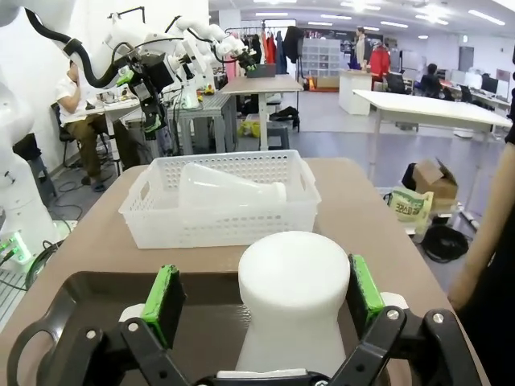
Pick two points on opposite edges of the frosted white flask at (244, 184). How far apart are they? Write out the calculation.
True span ≈ 16.4 cm
Edges: (179, 184), (283, 184)
Span in the image = 283 − 179 = 104 px
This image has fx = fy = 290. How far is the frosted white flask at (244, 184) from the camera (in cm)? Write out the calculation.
Distance from the camera = focal length × true span / span in the image = 290 × 16.4 / 104 = 45.7 cm
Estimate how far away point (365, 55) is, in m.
5.089
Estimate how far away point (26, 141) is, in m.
1.947
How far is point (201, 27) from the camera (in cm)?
201.9
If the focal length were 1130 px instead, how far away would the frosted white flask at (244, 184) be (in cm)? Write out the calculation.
Distance from the camera = focal length × true span / span in the image = 1130 × 16.4 / 104 = 178.2 cm
